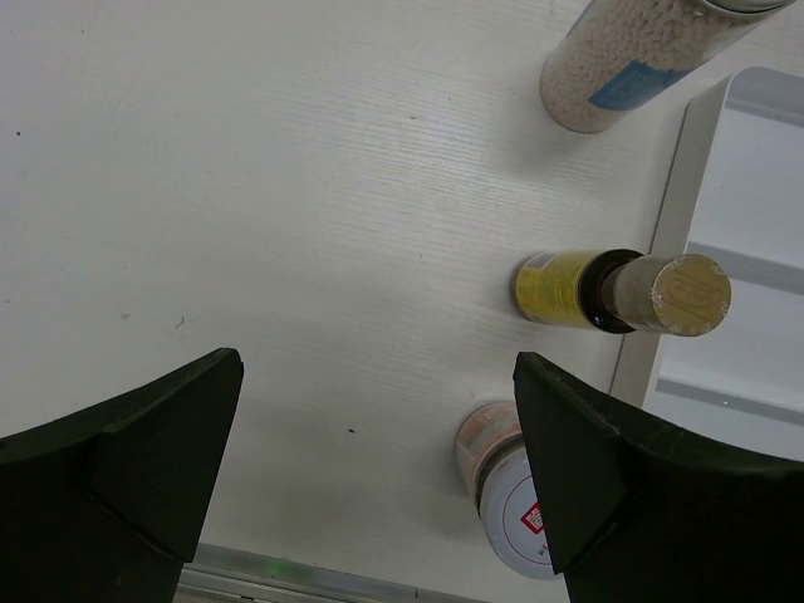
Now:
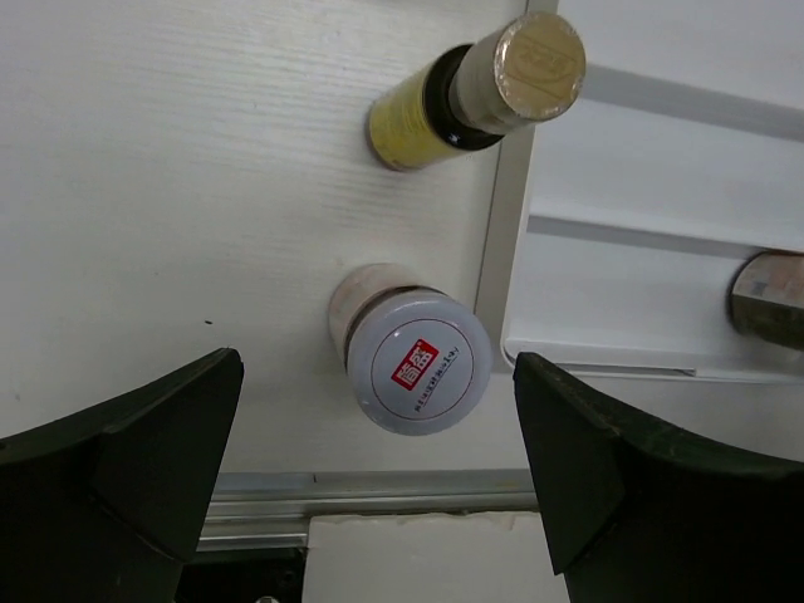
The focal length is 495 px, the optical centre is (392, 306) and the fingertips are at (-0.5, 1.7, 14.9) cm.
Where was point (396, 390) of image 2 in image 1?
[523, 531]
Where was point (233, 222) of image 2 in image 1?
[385, 349]
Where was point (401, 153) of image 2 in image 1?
[543, 314]
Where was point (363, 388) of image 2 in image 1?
[495, 524]
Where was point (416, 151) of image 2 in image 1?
[559, 318]
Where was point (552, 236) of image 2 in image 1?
[679, 396]
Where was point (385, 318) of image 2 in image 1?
[524, 463]
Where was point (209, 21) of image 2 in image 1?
[395, 191]
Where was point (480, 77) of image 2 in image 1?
[638, 288]
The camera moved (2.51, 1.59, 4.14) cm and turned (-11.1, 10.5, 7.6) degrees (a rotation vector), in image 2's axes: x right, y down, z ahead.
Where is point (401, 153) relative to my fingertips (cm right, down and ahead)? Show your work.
In image 1: (543, 314)
Lens distortion: small
Corrected for the turn = (543, 314) rotated by (11.1, -10.5, -7.6) degrees = (443, 205)
Disparity in y = 205 - 153 = 52 px
Pixels from centre = 205 - 306 = -101 px
Depth = (focal length * move down - pixels from centre * move ahead) / disparity = (495 * 1.59 - (-101) * 4.14) / 52 = (787.05 - (-418.14)) / 52 = 1205.19 / 52 = 23.2 cm
Right of the camera = (x - centre x) * depth / focal length = (401 - 392) * 23.2 / 495 = 0.4 cm
Down from the camera = (y - centre y) * depth / focal length = (153 - 306) * 23.2 / 495 = -7.2 cm
Offset = (right, down, depth) - fingertips = (0.4, -7.2, 23.2) - (-0.5, 1.7, 14.9) = (0.9, -8.9, 8.3) cm
Would the fingertips close on that exact spot? no
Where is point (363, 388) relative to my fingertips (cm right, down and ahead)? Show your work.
In image 1: (495, 524)
Lens distortion: small
Corrected for the turn = (495, 524) rotated by (11.1, -10.5, -7.6) degrees = (419, 405)
Disparity in x = 419 - 363 = 56 px
Pixels from centre = 419 - 392 = 27 px
Depth = (focal length * move right - pixels from centre * move ahead) / disparity = (495 * 2.51 - 27 * 4.14) / 56 = (1242.45 - 111.78) / 56 = 1130.67 / 56 = 20.2 cm
Right of the camera = (x - centre x) * depth / focal length = (363 - 392) * 20.2 / 495 = -1.2 cm
Down from the camera = (y - centre y) * depth / focal length = (388 - 306) * 20.2 / 495 = 3.3 cm
Offset = (right, down, depth) - fingertips = (-1.2, 3.3, 20.2) - (-0.5, 1.7, 14.9) = (-0.7, 1.6, 5.3) cm
Would the fingertips close on that exact spot? no
